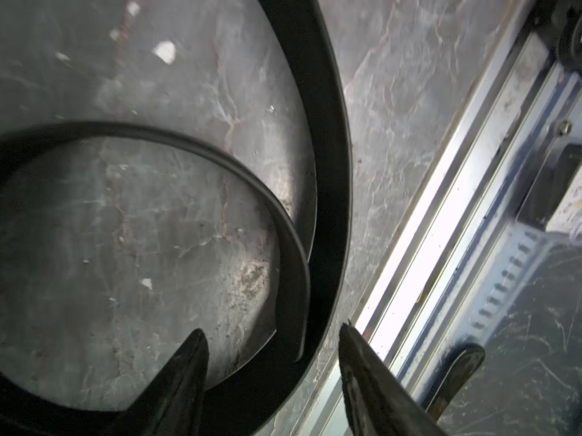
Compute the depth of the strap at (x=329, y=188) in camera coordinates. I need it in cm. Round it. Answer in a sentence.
The strap at (x=329, y=188) has a depth from the camera of 13 cm.
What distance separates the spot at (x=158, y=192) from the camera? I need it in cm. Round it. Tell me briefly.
The spot at (x=158, y=192) is at a depth of 11 cm.
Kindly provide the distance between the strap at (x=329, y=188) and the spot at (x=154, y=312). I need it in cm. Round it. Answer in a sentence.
The vector from the strap at (x=329, y=188) to the spot at (x=154, y=312) has a length of 11 cm.
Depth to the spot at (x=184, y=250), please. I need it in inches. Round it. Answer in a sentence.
In camera coordinates, the spot at (x=184, y=250) has a depth of 5 in.
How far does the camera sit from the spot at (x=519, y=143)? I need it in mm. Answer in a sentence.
In this image, the depth of the spot at (x=519, y=143) is roughly 173 mm.
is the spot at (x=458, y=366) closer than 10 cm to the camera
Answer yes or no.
no
